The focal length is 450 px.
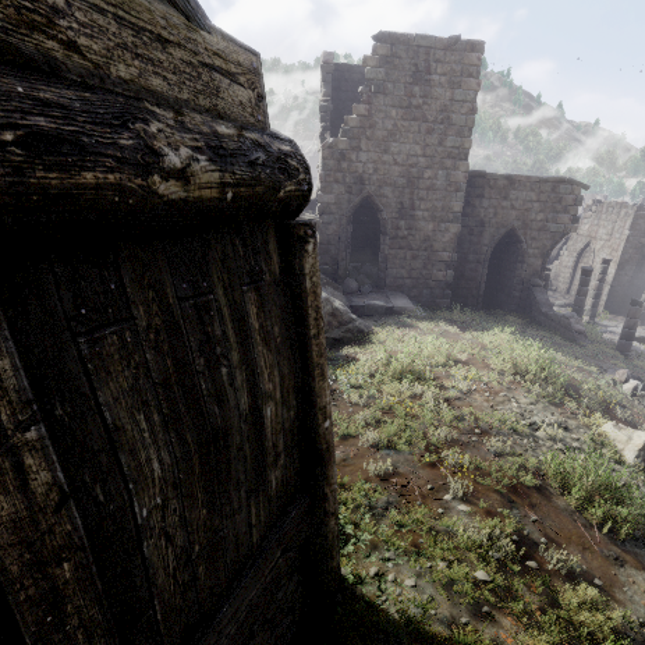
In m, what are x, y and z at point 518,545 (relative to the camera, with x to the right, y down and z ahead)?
(2.39, 2.71, 5.15)

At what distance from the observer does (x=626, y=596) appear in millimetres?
4872

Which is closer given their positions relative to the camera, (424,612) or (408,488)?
(424,612)

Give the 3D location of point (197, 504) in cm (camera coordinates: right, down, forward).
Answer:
(-59, 86, 213)

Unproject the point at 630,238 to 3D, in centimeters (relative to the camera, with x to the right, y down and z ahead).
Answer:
(1935, -525, 2670)

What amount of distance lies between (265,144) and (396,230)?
1703cm

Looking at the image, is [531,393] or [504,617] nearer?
[504,617]

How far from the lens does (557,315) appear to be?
1851cm

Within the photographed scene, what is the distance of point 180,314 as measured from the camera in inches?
77.2

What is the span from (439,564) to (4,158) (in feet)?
15.9

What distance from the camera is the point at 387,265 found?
19.3 metres

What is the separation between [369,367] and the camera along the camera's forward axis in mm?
10627

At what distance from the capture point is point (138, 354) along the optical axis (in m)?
1.77

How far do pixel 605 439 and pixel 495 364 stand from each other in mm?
3008

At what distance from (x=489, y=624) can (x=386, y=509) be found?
1698 mm

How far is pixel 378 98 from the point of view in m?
17.3

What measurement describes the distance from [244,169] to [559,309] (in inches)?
1209

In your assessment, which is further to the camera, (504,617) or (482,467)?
(482,467)

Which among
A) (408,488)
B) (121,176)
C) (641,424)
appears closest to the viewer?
(121,176)

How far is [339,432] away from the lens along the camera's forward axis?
745 cm

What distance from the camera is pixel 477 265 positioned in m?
20.5

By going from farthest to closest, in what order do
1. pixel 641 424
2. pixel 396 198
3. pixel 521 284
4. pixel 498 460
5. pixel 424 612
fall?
pixel 521 284, pixel 396 198, pixel 641 424, pixel 498 460, pixel 424 612

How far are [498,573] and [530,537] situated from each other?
3.16 feet
